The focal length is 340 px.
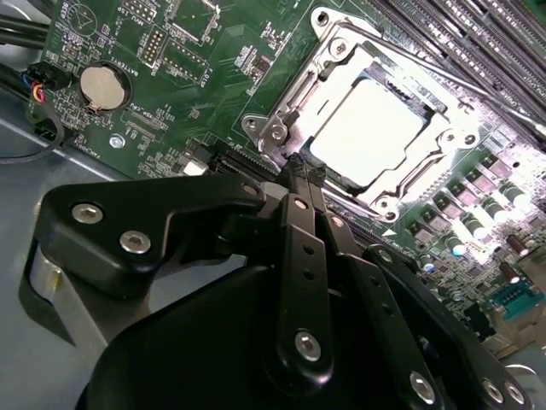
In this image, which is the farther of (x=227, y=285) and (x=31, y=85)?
(x=31, y=85)

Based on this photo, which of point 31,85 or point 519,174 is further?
point 519,174

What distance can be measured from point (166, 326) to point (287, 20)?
0.430ft

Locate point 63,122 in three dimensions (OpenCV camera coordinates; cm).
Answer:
(-10.5, -4.1, 16.9)

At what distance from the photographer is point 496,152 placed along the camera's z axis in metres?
0.171

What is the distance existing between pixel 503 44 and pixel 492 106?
0.088 feet

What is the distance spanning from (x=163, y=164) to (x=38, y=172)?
56mm

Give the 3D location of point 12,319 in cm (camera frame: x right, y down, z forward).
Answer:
(-19.1, 8.6, 24.7)

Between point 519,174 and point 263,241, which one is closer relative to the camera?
point 263,241

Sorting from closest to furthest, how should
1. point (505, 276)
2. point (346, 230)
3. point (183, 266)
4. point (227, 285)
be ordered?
point (227, 285)
point (183, 266)
point (346, 230)
point (505, 276)

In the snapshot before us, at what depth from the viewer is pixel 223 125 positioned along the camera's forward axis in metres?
0.167

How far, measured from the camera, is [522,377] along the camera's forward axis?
0.637 ft

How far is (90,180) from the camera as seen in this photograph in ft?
0.557

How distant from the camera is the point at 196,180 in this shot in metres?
0.103

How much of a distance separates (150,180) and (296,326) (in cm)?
5.6

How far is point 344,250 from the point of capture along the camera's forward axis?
107 mm

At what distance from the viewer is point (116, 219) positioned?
0.247 ft

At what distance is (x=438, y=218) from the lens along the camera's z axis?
185mm

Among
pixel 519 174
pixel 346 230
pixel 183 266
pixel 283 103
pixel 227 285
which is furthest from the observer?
pixel 519 174

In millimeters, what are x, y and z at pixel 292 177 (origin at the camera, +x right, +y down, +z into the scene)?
(9, -11, 144)

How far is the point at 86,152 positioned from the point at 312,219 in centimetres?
13.1

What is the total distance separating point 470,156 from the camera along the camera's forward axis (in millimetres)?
173

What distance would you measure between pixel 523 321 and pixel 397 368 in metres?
0.203
